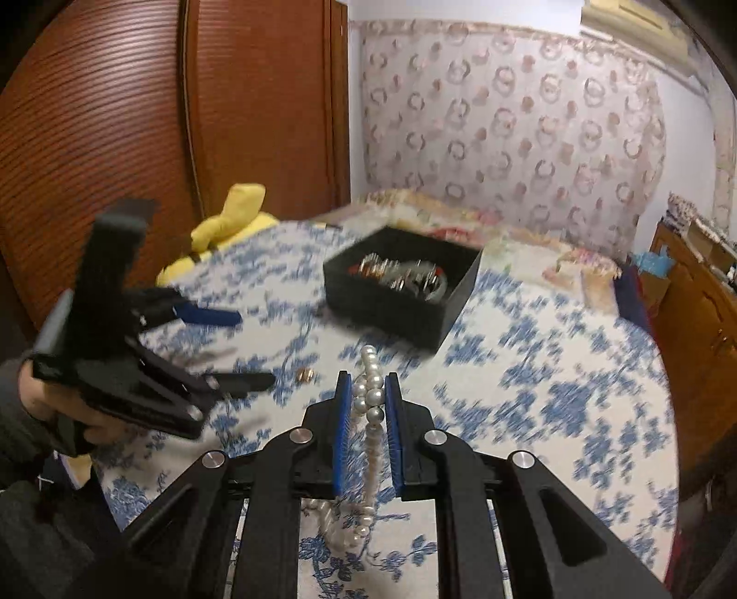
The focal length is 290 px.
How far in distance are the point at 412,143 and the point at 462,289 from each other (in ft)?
6.759

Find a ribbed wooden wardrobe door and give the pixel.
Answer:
(115, 115)

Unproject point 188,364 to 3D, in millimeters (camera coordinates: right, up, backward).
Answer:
(-180, -64, -240)

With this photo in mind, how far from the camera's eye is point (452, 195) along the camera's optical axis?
1.998 metres

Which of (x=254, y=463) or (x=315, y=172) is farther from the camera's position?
(x=315, y=172)

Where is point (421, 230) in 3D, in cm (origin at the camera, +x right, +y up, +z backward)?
(23.2, 30.4, -120.9)

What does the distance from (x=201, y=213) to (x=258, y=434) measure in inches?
35.03

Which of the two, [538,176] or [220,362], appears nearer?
[220,362]

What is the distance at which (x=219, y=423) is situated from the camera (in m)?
0.192

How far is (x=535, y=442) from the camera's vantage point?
17.2 centimetres

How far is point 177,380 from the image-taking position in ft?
0.411

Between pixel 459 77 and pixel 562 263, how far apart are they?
4.899ft

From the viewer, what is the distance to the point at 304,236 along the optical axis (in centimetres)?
47.2

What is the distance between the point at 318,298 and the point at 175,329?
182 millimetres

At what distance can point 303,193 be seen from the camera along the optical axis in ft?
3.996

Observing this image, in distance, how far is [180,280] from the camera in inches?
14.62

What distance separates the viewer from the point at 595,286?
33.43 inches

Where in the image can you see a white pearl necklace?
(373,397)

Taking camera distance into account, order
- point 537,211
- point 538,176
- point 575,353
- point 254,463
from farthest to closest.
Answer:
point 537,211, point 538,176, point 575,353, point 254,463
